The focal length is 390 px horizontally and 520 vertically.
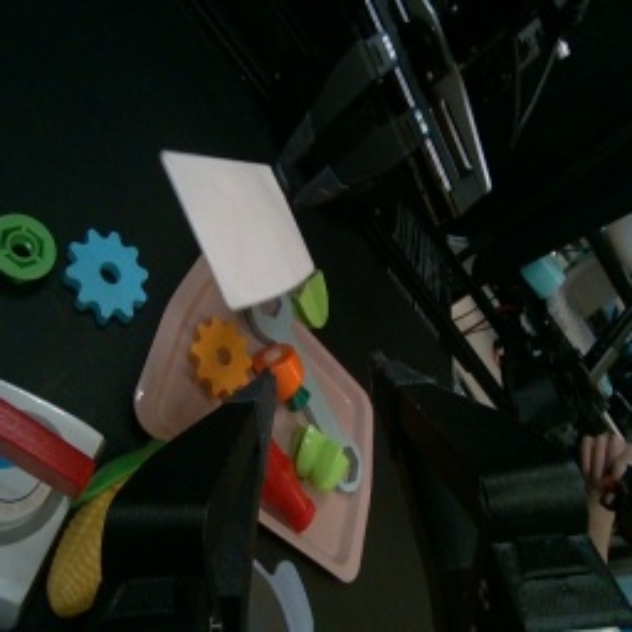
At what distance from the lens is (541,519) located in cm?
7.2

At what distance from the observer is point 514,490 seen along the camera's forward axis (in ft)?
0.236

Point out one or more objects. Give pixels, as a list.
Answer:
- blade [243, 223]
